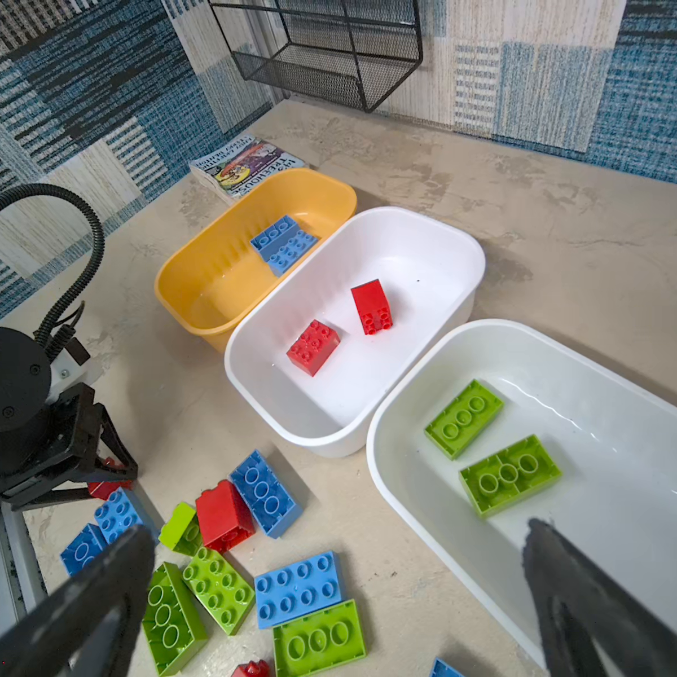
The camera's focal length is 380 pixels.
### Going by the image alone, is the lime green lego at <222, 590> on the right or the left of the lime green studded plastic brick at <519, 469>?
Left.

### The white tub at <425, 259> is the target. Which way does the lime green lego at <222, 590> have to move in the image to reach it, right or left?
Right.

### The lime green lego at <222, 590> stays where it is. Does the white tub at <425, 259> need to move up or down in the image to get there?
Down.

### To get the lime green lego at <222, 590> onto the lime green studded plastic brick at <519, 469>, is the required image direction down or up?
Up.

